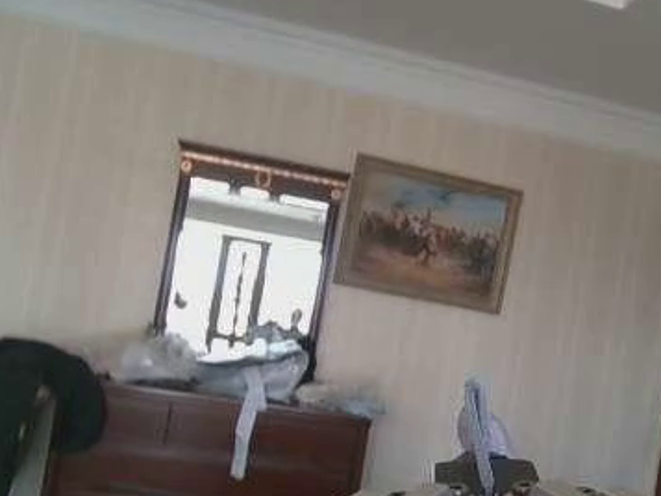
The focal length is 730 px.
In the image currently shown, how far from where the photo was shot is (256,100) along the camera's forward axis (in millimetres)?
3447

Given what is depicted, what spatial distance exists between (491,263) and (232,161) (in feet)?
4.21

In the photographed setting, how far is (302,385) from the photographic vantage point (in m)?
3.02

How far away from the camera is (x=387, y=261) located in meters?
3.43

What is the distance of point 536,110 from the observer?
355.0 centimetres

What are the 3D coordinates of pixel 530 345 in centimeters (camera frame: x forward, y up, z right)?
(346.7, -47.5, 98.0)

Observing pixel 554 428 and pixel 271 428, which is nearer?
pixel 271 428

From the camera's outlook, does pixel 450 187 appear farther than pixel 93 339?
Yes

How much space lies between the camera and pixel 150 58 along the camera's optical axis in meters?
3.42

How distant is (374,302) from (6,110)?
1.77 meters

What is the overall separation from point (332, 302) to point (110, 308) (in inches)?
37.90

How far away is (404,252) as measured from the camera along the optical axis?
3.44 meters

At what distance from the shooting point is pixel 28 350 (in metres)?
2.67

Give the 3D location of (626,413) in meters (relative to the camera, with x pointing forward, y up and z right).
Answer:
(3.477, -0.835, 1.494)

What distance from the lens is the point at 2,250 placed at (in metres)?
3.31

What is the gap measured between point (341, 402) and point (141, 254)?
1.13 metres
